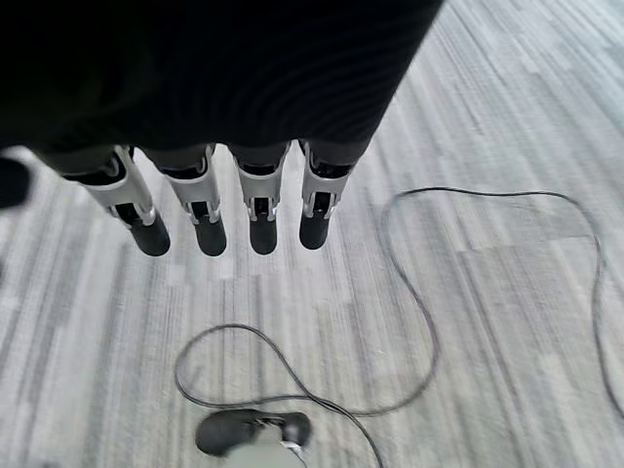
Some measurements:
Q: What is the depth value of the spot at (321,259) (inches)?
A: 26.6 in.
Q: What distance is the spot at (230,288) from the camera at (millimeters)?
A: 660 mm.
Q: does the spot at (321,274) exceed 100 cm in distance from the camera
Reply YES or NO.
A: NO.
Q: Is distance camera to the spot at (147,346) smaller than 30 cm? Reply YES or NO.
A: NO.
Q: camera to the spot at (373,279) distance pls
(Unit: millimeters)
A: 645 mm.
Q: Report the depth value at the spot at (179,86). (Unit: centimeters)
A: 5.3 cm.
